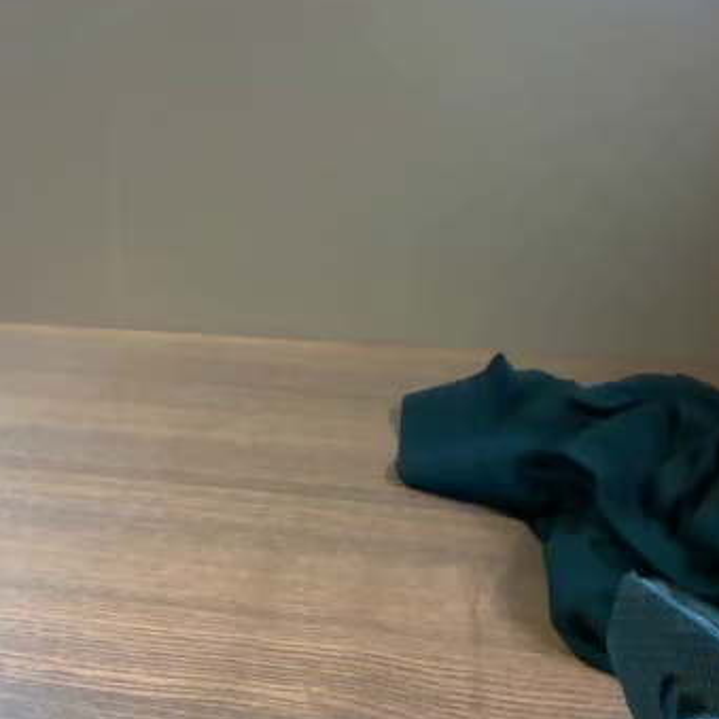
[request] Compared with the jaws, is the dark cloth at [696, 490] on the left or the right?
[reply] right
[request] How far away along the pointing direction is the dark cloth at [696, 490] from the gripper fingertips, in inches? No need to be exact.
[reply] 9 inches
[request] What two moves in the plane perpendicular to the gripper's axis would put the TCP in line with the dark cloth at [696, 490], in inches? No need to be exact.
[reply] 8 inches right, then 5 inches down
